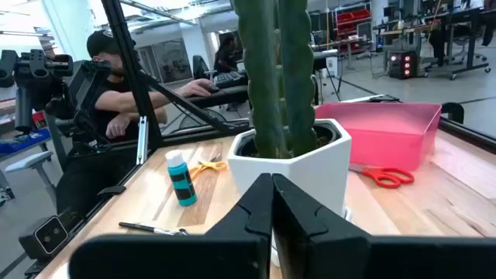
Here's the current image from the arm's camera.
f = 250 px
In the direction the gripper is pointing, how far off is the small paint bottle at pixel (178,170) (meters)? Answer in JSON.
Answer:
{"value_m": 0.292}
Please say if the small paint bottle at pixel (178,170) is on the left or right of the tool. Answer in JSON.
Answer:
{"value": "left"}
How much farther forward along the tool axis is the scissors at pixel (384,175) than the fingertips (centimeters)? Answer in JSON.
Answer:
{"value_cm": 27.3}
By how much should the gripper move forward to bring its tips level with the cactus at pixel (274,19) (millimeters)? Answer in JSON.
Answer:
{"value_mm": 155}
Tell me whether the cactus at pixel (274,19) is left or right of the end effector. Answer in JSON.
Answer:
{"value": "right"}
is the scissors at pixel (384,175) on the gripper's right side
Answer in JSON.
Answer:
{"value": true}
